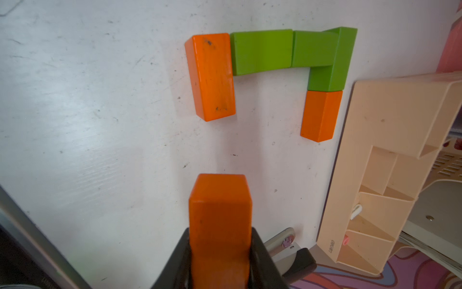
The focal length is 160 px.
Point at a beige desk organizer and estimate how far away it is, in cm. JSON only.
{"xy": [401, 111], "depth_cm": 20.5}
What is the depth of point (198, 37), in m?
0.12
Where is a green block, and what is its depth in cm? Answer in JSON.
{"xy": [260, 49], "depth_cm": 13.8}
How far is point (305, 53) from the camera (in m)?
0.16
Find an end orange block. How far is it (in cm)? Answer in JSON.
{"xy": [323, 102], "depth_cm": 19.8}
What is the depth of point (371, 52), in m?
0.25
